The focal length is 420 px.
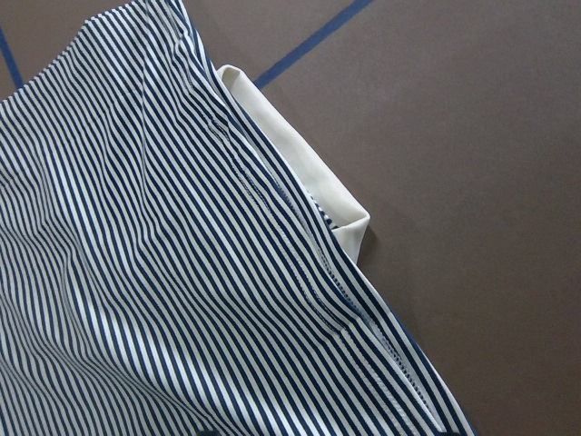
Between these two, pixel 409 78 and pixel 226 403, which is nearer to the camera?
pixel 226 403

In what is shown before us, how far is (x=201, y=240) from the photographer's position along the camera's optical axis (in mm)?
293

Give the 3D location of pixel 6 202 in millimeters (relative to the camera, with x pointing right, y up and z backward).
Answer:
(-254, 13, -374)

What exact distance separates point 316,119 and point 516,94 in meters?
0.127

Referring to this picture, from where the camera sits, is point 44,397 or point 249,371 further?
point 44,397

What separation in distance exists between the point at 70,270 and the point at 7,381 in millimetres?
100

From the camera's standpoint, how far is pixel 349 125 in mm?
288

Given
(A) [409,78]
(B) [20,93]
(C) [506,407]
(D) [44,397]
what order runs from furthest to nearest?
(B) [20,93] → (D) [44,397] → (A) [409,78] → (C) [506,407]

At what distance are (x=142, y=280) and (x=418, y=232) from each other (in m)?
0.195

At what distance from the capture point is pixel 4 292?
1.136 ft

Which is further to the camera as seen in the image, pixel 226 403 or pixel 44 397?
pixel 44 397

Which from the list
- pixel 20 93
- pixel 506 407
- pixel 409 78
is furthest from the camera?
pixel 20 93

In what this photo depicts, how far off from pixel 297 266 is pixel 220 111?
5.11 inches

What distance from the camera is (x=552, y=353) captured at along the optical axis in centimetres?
22.3

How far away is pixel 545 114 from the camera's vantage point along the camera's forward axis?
25.0 cm

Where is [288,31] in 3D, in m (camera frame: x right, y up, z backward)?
(-0.003, 0.142, -0.322)

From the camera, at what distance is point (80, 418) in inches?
11.74

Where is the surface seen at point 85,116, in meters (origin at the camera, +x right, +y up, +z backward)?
(-0.179, 0.087, -0.365)

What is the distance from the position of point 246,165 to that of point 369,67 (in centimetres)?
10.9

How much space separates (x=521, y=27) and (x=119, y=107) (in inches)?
11.86

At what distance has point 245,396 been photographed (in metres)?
0.259

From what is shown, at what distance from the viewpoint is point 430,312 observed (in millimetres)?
246

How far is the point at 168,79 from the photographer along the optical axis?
13.11 inches
